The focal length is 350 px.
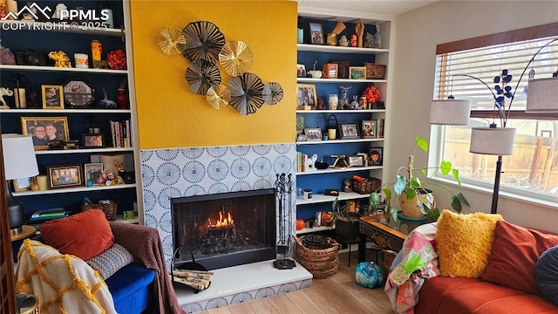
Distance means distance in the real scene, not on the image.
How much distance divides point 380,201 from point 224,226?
1621 mm

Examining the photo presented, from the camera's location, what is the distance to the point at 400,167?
12.1 feet

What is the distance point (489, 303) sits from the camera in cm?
194

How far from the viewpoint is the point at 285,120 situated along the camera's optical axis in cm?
326

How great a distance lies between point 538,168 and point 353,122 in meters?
1.78

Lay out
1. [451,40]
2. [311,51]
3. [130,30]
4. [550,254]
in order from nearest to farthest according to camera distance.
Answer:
[550,254], [130,30], [451,40], [311,51]

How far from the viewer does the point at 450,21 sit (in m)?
3.12

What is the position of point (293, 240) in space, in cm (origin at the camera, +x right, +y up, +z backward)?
(14, -82, -342)

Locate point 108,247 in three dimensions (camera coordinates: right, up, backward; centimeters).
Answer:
(-114, -60, -232)

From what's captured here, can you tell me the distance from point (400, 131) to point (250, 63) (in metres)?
1.80

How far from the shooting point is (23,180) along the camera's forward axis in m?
2.63

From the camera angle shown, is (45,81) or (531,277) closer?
(531,277)

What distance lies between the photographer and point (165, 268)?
2451mm

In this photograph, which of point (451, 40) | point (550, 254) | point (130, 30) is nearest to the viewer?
point (550, 254)

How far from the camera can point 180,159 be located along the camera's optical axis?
2.90 metres

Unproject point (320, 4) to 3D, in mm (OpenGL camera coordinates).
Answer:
(392, 1439, -3275)

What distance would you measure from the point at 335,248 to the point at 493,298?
147 cm

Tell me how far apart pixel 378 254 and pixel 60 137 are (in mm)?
3231

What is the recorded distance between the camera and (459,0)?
9.91ft

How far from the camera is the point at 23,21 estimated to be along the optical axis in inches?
96.9

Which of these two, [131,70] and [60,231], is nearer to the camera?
[60,231]

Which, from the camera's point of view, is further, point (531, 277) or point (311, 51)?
point (311, 51)

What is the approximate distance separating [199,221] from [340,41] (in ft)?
7.50
